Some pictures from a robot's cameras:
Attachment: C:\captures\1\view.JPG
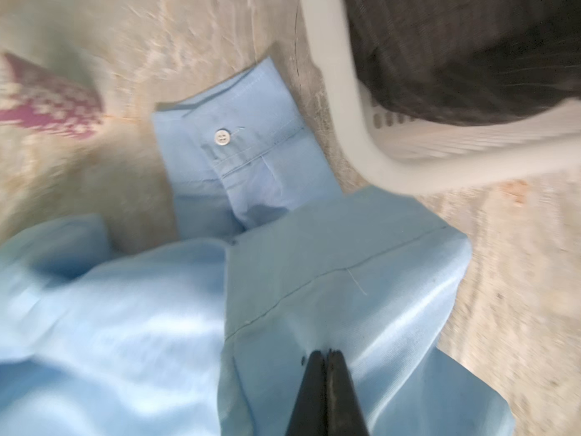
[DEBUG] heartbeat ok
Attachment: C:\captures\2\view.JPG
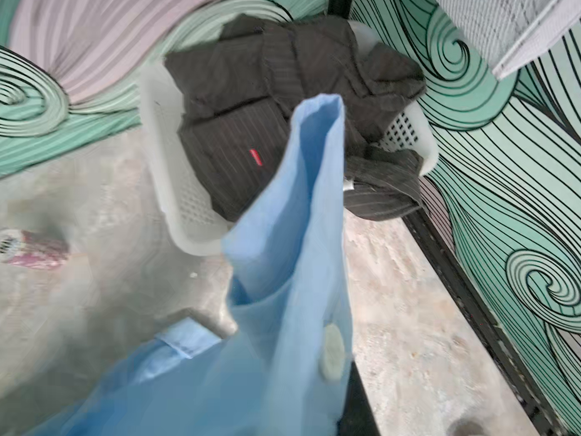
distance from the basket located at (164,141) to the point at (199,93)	3.4 inches.
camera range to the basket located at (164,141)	14.4 inches.
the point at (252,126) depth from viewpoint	16.3 inches.
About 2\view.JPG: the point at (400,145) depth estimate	16.1 inches.
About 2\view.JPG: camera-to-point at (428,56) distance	13.5 inches.
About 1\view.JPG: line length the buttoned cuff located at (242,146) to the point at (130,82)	3.8 inches.
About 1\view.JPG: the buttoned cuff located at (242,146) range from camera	8.9 inches.
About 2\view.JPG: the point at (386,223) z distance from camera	17.1 inches.
